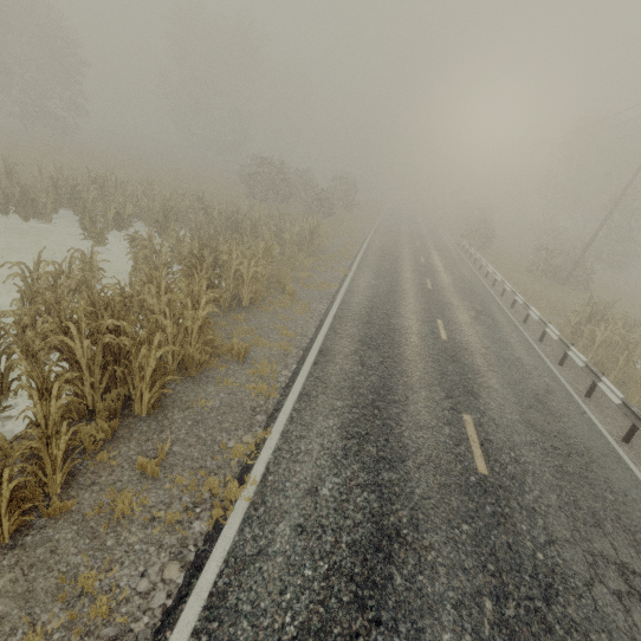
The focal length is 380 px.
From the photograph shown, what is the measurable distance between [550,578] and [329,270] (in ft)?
45.1

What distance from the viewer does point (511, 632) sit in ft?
14.4

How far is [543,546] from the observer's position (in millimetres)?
5608

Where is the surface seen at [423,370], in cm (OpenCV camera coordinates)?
(262, 127, 978)

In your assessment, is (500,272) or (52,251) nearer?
(52,251)

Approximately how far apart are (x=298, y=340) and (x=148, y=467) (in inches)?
219

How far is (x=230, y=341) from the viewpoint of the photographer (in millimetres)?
9333

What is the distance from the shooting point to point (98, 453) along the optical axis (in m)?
5.48

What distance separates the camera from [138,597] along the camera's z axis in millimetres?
3993

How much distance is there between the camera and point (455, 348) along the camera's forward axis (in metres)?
11.6

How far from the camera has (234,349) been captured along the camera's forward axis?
8486mm

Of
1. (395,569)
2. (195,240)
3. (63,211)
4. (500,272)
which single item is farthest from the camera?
(500,272)

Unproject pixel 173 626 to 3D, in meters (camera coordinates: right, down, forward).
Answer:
(-1.46, 3.01, 3.75)

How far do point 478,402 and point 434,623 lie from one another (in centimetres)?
545

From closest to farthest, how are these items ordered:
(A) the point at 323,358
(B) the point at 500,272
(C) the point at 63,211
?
(A) the point at 323,358 < (C) the point at 63,211 < (B) the point at 500,272

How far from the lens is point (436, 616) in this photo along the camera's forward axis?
4.35 meters

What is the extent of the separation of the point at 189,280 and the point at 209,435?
12.2 feet

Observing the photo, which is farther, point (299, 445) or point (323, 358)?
point (323, 358)

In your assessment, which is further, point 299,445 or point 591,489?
point 591,489

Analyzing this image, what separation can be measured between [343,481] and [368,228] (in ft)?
92.3

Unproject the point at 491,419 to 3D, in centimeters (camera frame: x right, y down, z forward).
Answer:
(371, 214, 842)
